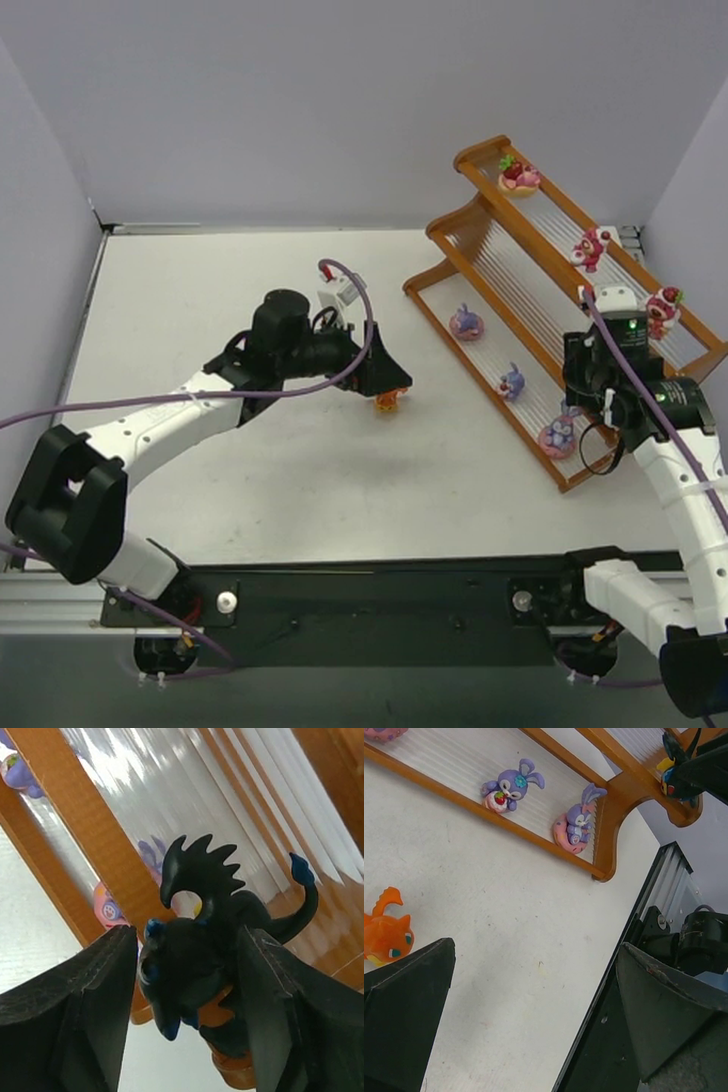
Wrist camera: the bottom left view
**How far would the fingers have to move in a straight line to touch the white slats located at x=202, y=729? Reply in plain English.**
23.2 centimeters in a straight line.

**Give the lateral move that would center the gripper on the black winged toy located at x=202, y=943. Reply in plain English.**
0.8 centimeters right.

